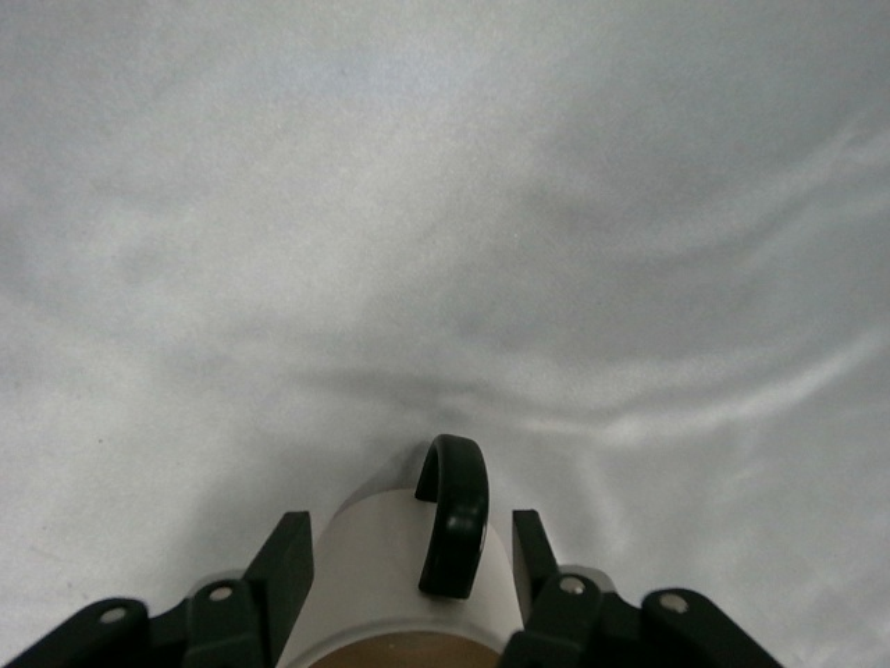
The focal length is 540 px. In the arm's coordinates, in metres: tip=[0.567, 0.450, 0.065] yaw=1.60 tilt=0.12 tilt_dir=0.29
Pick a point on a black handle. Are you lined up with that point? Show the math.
Black handle: at (452, 483)
Where the gripper would land: (416, 446)
Error right in the picture ≈ 0.013 m
Error up in the picture ≈ 0.020 m (measured in the arm's xy plane; from this camera angle, the point appears below the landing spot)
Picture right, in the arm's axes = (cos(yaw), sin(yaw)) = (cos(1.60), sin(1.60)) = (-0.029, 1.000)
Picture up, in the arm's axes = (-sin(yaw), cos(yaw)) = (-1.000, -0.029)
Move = error right × picture right + error up × picture up = 0.013 × (-0.029, 1.000) + 0.020 × (-1.000, -0.029) = (-0.020, 0.012) m
Target = tip + move = (0.567, 0.450) + (-0.020, 0.012) = (0.547, 0.462) m
Length of the move = √((-0.020)² + 0.012²) = 0.023 m
Lined up (within 0.02 m)? 0.023 ≥ 0.02, so no
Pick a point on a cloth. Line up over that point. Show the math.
Cloth: at (313, 237)
Where the gripper would land: (416, 446)
Error right in the picture ≈ -0.036 m
Error up in the picture ≈ 0.086 m
Picture right, in the arm's axes = (cos(yaw), sin(yaw)) = (cos(1.60), sin(1.60)) = (-0.029, 1.000)
Picture up, in the arm's axes = (-sin(yaw), cos(yaw)) = (-1.000, -0.029)
Move = error right × picture right + error up × picture up = -0.036 × (-0.029, 1.000) + 0.086 × (-1.000, -0.029) = (-0.085, -0.038) m
Target = tip + move = (0.567, 0.450) + (-0.085, -0.038) = (0.482, 0.412) m
Length of the move = √((-0.085)² + (-0.038)²) = 0.093 m
Lined up already (within 0.02 m)? 0.093 ≥ 0.02, so no
